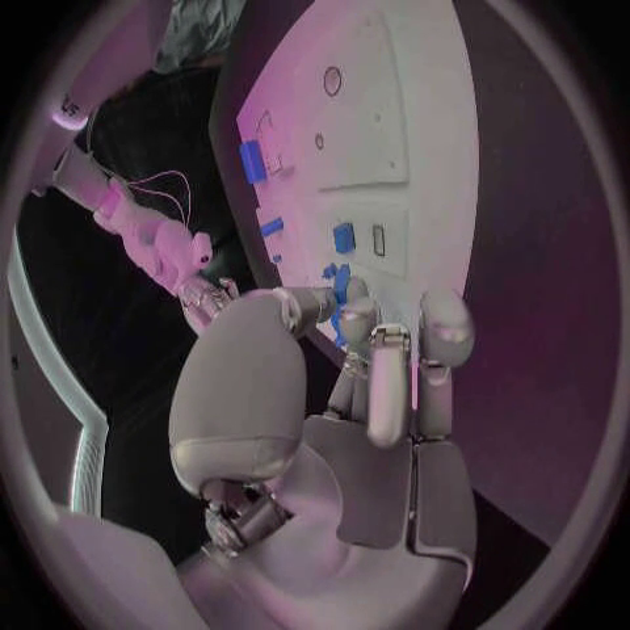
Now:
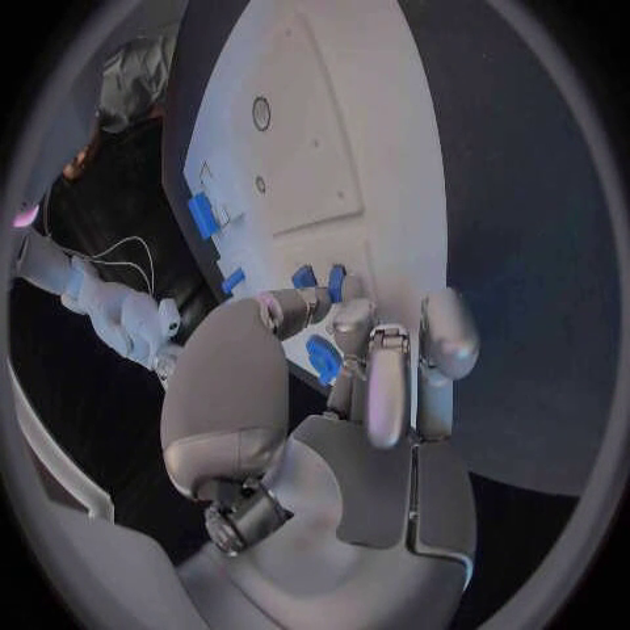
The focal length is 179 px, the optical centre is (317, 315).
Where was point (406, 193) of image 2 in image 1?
[445, 179]
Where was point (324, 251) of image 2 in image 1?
[366, 213]
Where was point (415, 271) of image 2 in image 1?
[443, 247]
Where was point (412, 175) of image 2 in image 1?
[453, 165]
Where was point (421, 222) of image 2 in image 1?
[455, 206]
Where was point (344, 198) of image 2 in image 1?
[394, 168]
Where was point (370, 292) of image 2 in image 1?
[402, 259]
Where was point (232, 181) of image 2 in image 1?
[291, 134]
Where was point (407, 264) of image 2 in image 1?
[437, 240]
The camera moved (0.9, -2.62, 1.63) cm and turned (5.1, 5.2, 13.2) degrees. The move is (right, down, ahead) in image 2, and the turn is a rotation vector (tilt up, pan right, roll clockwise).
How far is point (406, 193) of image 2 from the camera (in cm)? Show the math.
In image 1: (445, 179)
Lens distortion: too large to triangulate
Depth ≈ 8.5 cm
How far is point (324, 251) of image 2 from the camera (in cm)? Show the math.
In image 1: (366, 213)
Lens distortion: too large to triangulate
Depth ≈ 14.5 cm
